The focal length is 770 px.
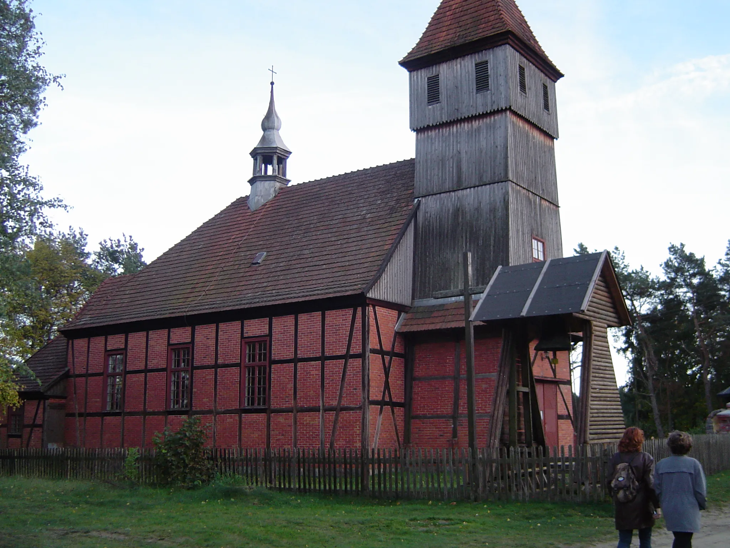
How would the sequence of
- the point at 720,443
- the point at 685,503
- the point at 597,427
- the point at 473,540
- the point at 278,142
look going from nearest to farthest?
the point at 685,503 → the point at 473,540 → the point at 597,427 → the point at 720,443 → the point at 278,142

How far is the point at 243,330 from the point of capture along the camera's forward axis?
21.4 metres

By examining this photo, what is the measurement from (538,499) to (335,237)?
10.7m

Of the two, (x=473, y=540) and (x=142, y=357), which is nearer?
(x=473, y=540)

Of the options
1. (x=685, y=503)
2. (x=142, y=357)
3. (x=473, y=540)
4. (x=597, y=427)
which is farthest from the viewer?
(x=142, y=357)

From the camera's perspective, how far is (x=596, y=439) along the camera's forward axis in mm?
13406

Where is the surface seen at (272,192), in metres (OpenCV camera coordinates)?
(-3.25, -2.86, 27.17)

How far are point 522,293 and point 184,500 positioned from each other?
7388 mm

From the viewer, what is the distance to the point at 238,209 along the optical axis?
27.5m

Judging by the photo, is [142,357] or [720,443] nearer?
[720,443]

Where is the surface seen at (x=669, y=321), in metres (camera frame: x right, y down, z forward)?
(17.78, 2.76, 45.06)

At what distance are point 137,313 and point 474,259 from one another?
35.9 feet

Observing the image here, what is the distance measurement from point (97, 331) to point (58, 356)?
2827mm

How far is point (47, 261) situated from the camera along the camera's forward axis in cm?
3738

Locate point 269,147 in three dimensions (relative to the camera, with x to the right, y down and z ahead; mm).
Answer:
(-3447, -4568, 27875)

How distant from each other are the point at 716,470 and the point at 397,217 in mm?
10439

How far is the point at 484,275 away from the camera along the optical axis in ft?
64.7

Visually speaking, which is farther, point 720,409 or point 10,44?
point 720,409

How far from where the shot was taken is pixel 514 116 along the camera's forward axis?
21.0 m

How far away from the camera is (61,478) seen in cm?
1923

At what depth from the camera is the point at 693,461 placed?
24.6ft

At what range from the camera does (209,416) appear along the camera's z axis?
70.9 feet

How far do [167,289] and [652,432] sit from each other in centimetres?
3280
